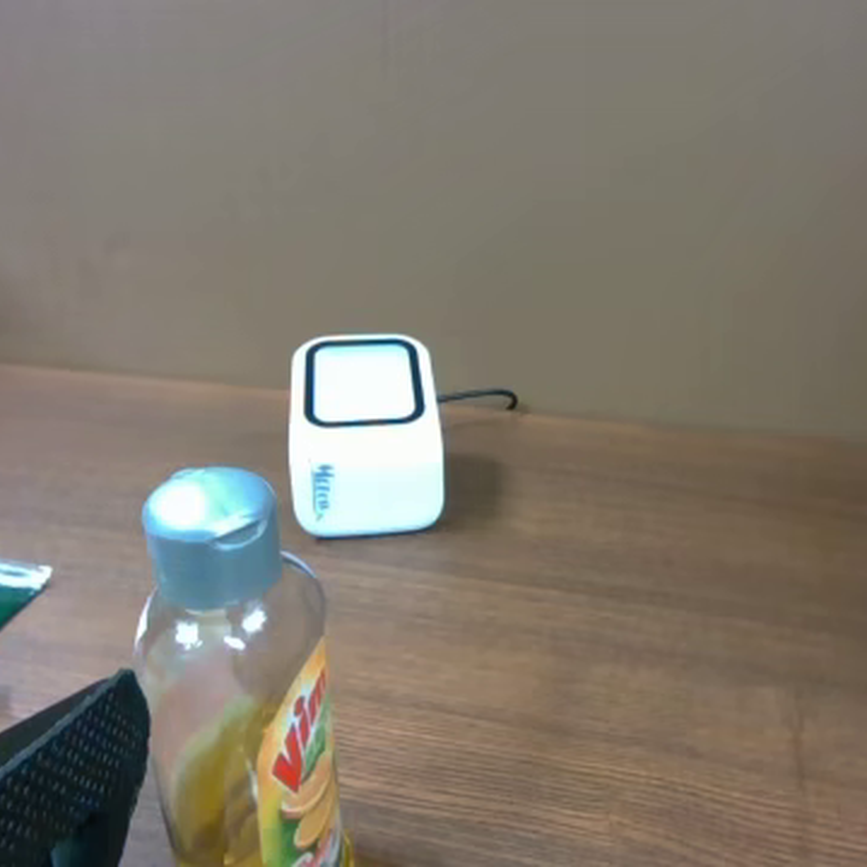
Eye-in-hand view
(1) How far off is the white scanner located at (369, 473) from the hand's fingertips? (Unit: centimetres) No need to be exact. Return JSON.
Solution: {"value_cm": 37}
